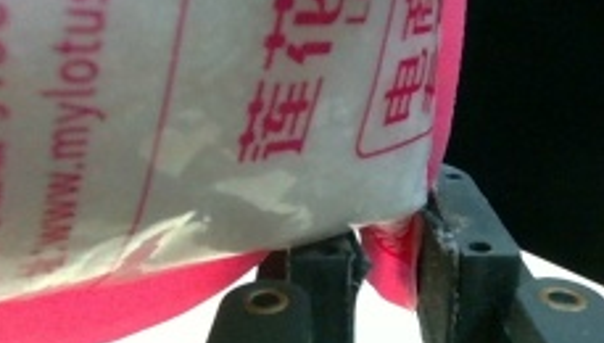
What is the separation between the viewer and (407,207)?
0.277 ft

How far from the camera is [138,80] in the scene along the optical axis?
5.3cm

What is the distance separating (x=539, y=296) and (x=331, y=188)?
0.030m

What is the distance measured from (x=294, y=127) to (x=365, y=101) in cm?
1.0

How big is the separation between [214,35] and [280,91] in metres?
0.011

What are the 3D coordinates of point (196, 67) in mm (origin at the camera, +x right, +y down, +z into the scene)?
(-10, -10, 55)

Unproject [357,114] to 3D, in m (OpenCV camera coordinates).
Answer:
(0.007, -0.007, 0.071)

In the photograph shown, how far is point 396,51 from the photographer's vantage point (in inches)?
2.72

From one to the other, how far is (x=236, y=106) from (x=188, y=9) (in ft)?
0.041

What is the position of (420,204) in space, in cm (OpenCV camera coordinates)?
(1.8, 0.5, 8.6)

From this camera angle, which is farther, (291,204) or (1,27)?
(291,204)

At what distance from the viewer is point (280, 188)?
0.236 feet

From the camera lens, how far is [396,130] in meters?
0.076

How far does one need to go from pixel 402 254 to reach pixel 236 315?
1.35 inches

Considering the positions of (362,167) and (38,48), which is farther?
(362,167)

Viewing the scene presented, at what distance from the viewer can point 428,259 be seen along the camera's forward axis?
8.4 cm

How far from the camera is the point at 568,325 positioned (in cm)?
6.4

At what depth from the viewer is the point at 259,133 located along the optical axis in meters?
0.065

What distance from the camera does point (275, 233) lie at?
7.6 centimetres

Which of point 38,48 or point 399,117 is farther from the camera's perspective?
point 399,117
